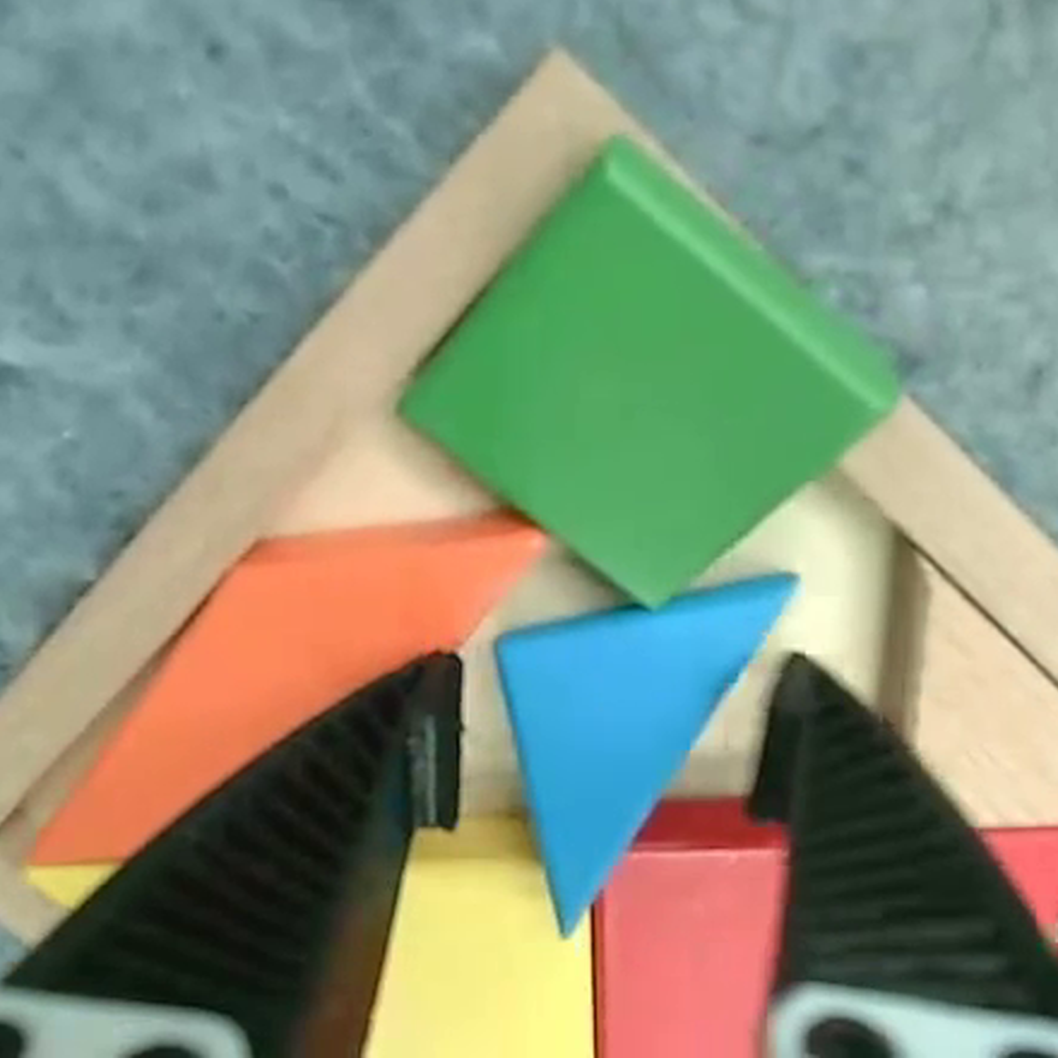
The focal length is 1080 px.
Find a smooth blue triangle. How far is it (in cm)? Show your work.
Position in the image: (623, 722)
Opposite edges: (499, 637), (684, 759)
Apparent size = sqrt((684 - 499)^2 + (759 - 637)^2) = 222 px
Real size: about 2.5 cm
Depth = focal length * real size / apparent size = 1080 * 2.5 / 222 = 12.2 cm
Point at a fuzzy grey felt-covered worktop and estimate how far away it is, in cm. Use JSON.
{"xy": [18, 145], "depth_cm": 10.9}
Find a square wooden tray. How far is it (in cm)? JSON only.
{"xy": [284, 421], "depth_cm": 11.2}
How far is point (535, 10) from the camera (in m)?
0.10
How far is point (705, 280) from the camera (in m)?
0.10
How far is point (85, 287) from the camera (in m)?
0.11
